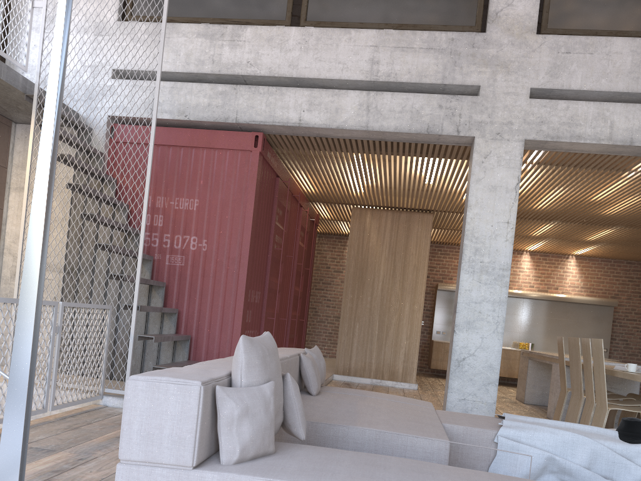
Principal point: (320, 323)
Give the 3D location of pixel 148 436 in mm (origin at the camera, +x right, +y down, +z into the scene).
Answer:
(-701, 461, 2239)

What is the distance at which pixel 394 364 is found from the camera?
32.8 feet

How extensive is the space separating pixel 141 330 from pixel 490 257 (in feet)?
13.4

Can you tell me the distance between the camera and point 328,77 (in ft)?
20.4

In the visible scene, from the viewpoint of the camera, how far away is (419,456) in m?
3.38

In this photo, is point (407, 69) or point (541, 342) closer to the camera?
point (407, 69)

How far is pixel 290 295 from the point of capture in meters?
9.37

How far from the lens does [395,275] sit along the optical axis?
999 cm

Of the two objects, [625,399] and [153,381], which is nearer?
[153,381]

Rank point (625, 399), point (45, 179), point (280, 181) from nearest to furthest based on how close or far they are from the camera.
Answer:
point (45, 179), point (625, 399), point (280, 181)

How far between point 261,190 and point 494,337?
3.30 meters

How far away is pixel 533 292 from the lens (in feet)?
42.3

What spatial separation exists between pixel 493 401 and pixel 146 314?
4.09 m

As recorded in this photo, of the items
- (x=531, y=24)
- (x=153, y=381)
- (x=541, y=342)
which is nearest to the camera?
(x=153, y=381)

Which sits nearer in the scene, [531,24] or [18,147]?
[531,24]

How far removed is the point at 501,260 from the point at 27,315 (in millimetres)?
4806

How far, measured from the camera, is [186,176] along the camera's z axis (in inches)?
259

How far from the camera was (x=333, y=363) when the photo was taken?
1252 cm

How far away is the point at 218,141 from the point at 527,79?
352 cm

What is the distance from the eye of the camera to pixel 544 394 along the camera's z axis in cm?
943

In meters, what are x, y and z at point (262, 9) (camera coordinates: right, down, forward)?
(-0.68, -3.69, 6.45)

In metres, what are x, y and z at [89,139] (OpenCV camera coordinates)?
(-2.79, -2.21, 6.63)

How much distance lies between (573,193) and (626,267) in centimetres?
650
